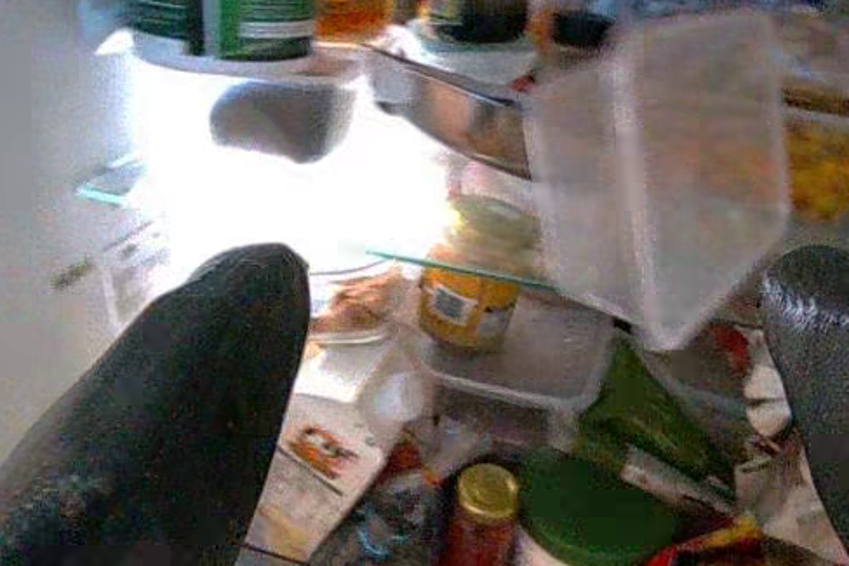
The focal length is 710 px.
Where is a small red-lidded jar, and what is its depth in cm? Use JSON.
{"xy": [481, 535], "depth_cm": 42.1}
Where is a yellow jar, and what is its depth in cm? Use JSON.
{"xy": [474, 288], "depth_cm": 45.2}
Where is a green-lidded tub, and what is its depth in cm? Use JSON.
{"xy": [590, 519], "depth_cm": 42.4}
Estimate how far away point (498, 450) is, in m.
0.449
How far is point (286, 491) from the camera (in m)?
0.437
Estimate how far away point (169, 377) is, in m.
0.064
